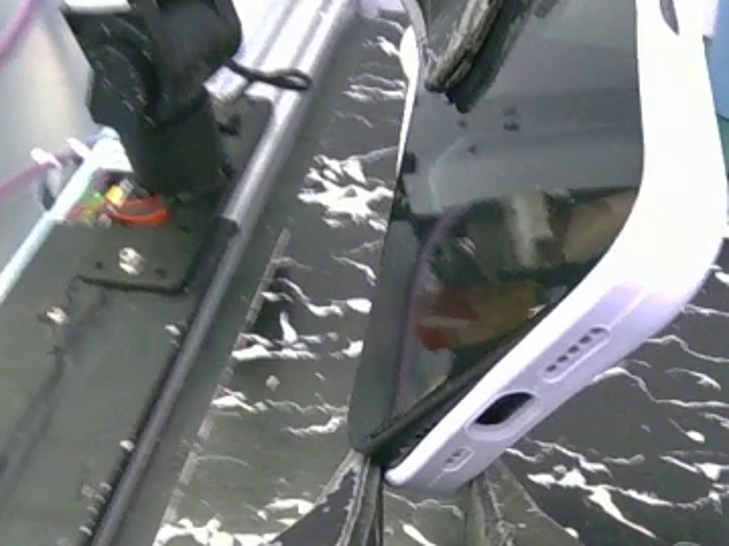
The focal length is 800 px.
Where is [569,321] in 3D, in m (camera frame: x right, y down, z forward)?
(0.023, 0.006, 0.089)

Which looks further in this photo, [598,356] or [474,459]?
[474,459]

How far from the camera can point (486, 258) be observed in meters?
0.119

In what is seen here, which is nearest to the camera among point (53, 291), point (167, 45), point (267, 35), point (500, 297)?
point (500, 297)

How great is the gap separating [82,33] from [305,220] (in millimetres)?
167

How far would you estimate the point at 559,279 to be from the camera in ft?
0.307

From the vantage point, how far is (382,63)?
667 mm

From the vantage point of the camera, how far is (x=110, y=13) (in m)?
0.439

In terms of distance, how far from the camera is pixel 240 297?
1.619ft

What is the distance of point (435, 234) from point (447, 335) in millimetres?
28

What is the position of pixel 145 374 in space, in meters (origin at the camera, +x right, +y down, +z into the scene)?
(-0.121, 0.057, 0.451)

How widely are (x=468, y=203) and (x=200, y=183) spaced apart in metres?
0.420

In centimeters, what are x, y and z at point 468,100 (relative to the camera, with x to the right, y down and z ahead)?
(2.1, -3.5, 16.5)

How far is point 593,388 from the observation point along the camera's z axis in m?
0.422

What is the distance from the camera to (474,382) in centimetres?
10.8

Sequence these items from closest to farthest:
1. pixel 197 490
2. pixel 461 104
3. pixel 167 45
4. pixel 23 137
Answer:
pixel 461 104, pixel 197 490, pixel 167 45, pixel 23 137

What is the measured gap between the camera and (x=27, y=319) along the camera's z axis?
0.485 metres

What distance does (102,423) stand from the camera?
1.413 feet

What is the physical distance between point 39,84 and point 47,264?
22.2 cm

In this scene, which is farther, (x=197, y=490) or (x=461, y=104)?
(x=197, y=490)

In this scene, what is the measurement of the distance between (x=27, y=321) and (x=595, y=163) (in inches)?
17.72

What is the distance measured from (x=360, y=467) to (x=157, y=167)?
419 millimetres

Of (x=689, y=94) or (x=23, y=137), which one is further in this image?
(x=23, y=137)
